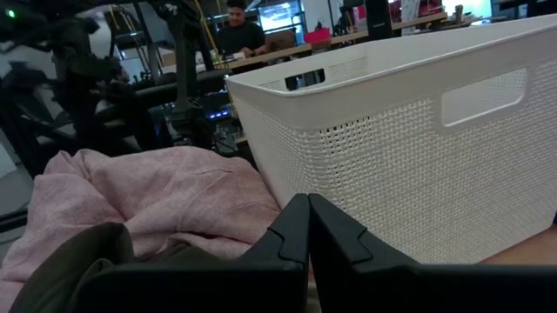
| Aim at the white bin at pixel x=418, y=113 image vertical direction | up |
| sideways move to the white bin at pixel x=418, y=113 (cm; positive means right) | 8.2 |
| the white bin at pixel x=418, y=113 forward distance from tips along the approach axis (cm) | 9.2 |
